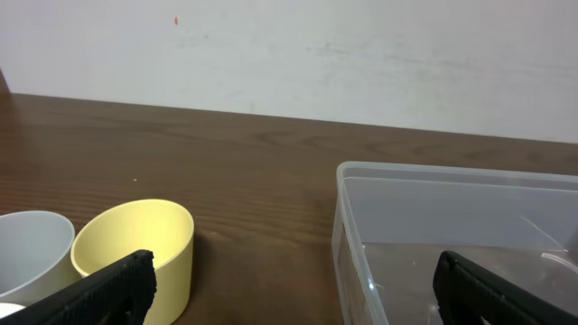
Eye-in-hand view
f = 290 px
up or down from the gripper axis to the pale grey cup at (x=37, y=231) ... down
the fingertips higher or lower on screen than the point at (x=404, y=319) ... higher
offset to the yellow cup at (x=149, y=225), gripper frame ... left by 4.6 in, down by 3.1 in, forward by 4.8 in
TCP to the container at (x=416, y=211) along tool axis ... 7.3 in
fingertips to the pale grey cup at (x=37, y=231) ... 8.9 in
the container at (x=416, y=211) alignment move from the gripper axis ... right by 5.2 in, down by 4.4 in
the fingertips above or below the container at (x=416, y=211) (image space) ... below
